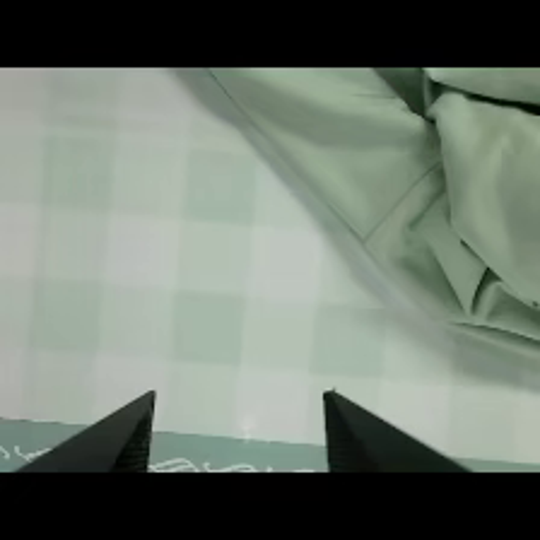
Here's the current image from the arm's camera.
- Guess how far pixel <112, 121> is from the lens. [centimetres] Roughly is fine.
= 31
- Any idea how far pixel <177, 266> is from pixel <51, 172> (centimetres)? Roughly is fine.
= 9
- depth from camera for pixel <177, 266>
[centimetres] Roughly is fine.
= 32
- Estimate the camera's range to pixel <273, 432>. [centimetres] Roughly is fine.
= 32
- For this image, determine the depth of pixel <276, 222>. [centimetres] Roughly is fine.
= 32
